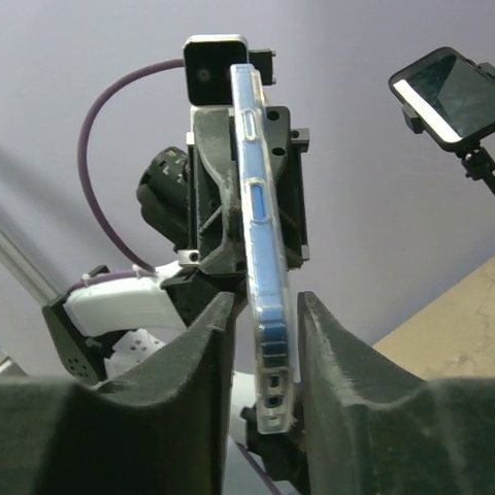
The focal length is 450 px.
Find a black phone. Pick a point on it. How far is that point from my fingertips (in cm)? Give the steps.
Where the fingertips would meet: at (266, 300), depth ≈ 15.0 cm
Black phone: at (464, 107), depth ≈ 41.3 cm
Ahead = object depth − fingertip depth = 41.3 − 15.0 = 26.3 cm
Right of the fingertips ≈ 18.1 cm
Down from the fingertips ≈ -15.2 cm
Straight-line distance = √(ahead² + right² + down²) = √(26.3² + 18.1² + (-15.2)²) = 35.4 cm
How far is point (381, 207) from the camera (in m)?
0.737
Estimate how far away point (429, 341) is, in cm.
65.7
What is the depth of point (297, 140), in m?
0.291
